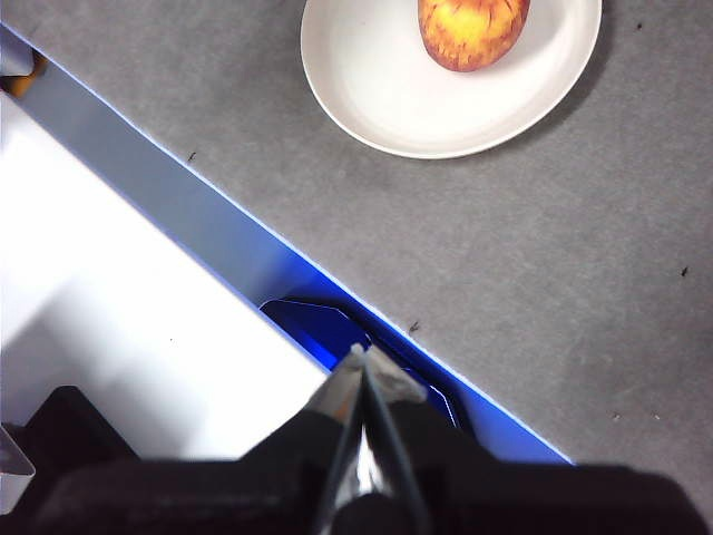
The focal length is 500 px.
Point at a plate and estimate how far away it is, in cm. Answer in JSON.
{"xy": [390, 90], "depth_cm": 36.1}
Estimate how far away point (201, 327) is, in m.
0.36
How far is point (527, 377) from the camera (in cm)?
30.5
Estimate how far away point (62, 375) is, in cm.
37.9
